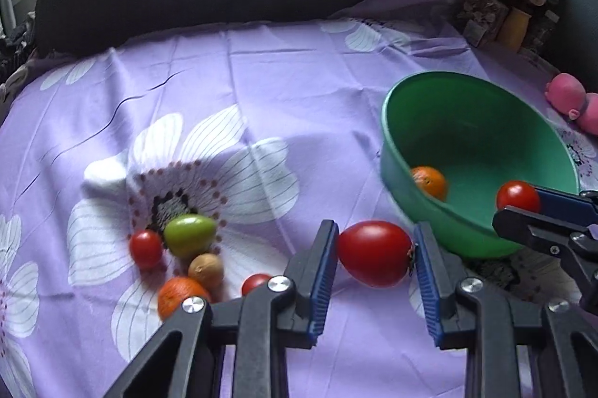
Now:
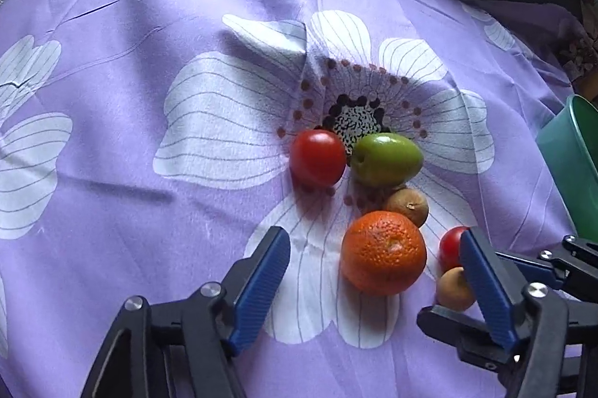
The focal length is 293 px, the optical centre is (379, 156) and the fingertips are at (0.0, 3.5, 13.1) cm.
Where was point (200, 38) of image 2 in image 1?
[74, 193]
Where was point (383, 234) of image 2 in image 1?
[165, 296]
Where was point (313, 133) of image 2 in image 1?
[139, 234]
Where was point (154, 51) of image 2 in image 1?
[60, 208]
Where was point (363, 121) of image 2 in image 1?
[175, 210]
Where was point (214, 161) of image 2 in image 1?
[89, 270]
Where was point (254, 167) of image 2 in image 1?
[113, 266]
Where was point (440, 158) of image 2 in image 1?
[240, 216]
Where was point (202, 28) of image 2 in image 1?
[75, 184]
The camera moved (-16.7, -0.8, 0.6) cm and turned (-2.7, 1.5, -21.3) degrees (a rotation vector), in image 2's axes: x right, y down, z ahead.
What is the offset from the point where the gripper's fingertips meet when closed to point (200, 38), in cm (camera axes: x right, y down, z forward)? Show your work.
Same point in image 1: (74, 193)
Lens distortion: too large to triangulate
Depth by eye ≈ 13.4 cm
Right of the camera ≈ -10.3 cm
Down from the camera ≈ -6.7 cm
Offset = (right, down, depth) - fingertips = (-10.3, -6.7, 13.4) - (0.0, 3.5, 13.1) = (-10.3, -10.2, 0.3) cm
Between the fingers? no
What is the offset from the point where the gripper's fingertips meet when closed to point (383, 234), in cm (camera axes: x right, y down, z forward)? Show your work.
Same point in image 1: (165, 296)
Lens distortion: too large to triangulate
Depth by eye ≈ 12.9 cm
Right of the camera = (x - centre x) · depth / focal length = (383 - 379) · 12.9 / 293 = 0.2 cm
Down from the camera = (y - centre y) · depth / focal length = (234 - 156) · 12.9 / 293 = 3.4 cm
Offset = (right, down, depth) - fingertips = (0.2, 3.4, 12.9) - (0.0, 3.5, 13.1) = (0.2, -0.1, -0.2) cm
Between the fingers? yes
